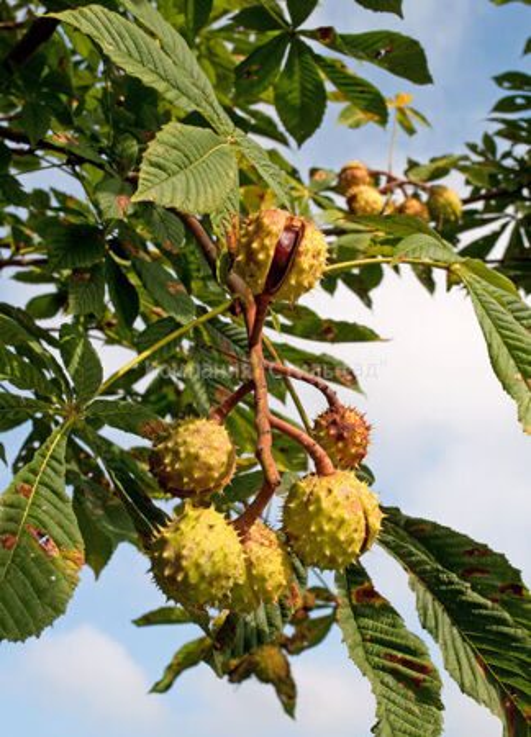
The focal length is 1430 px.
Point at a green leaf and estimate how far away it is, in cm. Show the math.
Location: (384, 53)
Endpoints: (317, 33), (426, 66)
Apparent span = √((426 - 317)² + (66 - 33)²) = 114 px
True span ≈ 8.6 cm
Distance = focal length × true span / apparent span = 1430 × 8.6 / 114 = 107.9 cm
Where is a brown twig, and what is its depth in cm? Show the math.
Location: (259, 415)
Endpoints: (246, 531), (258, 297)
Apparent span = √((258 - 246)² + (531 - 297)²) = 234 px
True span ≈ 11.8 cm
Distance = focal length × true span / apparent span = 1430 × 11.8 / 234 = 72.1 cm
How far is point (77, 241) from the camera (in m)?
0.981
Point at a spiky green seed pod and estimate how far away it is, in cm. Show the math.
Location: (331, 519)
Endpoints: (295, 552), (366, 485)
Apparent span = √((366 - 295)² + (552 - 485)²) = 98 px
True span ≈ 5.0 cm
Distance = focal length × true span / apparent span = 1430 × 5.0 / 98 = 73.0 cm
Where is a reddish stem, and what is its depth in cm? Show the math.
Location: (307, 380)
Endpoints: (264, 361), (340, 402)
Apparent span = √((340 - 264)² + (402 - 361)²) = 86 px
True span ≈ 4.8 cm
Distance = focal length × true span / apparent span = 1430 × 4.8 / 86 = 79.8 cm
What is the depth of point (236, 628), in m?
0.790
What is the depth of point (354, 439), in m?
0.790
